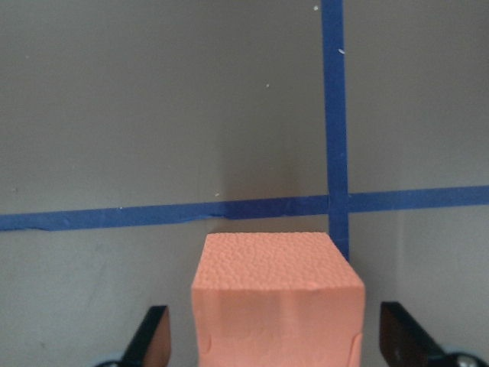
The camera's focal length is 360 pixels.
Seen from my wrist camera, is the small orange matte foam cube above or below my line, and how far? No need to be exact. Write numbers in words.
up by two centimetres

